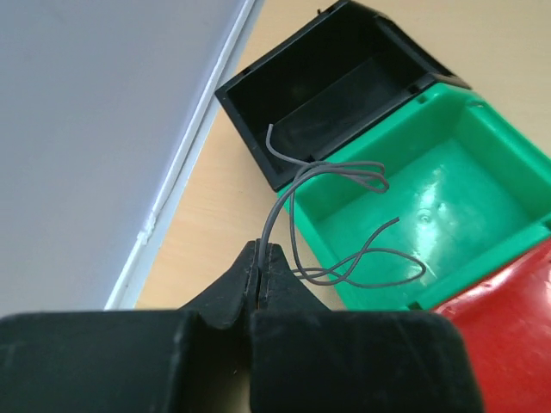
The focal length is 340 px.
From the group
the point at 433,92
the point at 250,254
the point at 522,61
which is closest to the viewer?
the point at 250,254

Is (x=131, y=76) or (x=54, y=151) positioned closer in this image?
(x=54, y=151)

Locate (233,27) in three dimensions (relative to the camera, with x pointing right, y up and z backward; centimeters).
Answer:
(-5.7, 23.7, -43.2)

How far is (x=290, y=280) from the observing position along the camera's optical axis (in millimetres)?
98

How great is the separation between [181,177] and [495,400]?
14.03 inches

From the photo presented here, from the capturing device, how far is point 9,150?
24.5 cm

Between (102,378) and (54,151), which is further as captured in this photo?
(54,151)

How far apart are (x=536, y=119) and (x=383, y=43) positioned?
5.82 inches

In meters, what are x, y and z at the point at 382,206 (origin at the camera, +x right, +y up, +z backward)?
(0.093, 0.005, -0.298)

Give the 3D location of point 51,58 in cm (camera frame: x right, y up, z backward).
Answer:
(-17.3, 11.7, -25.5)

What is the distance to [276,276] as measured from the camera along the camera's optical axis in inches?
3.96

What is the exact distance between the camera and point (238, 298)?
0.085 m

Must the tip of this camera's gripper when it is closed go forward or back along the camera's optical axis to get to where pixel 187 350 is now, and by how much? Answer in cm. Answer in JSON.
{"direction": "back", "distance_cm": 11.1}

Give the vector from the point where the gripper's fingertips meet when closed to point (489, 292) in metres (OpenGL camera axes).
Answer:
(0.127, -0.030, -0.042)

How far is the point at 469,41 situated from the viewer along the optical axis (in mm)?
323

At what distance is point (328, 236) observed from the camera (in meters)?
0.303

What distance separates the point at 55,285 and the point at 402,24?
43.1 centimetres

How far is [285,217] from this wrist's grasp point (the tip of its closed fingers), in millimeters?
180

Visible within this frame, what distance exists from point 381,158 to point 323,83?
0.409 ft

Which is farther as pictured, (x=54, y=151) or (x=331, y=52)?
(x=331, y=52)

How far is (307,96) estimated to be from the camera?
34.7 centimetres

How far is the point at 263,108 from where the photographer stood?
1.082 feet

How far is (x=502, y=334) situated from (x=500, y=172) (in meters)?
0.123

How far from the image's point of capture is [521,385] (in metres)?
0.232

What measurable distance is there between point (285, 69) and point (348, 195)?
0.129m

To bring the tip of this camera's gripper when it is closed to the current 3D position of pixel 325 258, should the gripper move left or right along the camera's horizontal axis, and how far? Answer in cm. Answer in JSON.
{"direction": "right", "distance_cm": 3.7}

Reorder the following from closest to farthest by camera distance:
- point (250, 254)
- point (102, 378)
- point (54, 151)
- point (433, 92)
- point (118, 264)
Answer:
point (102, 378) < point (250, 254) < point (433, 92) < point (54, 151) < point (118, 264)
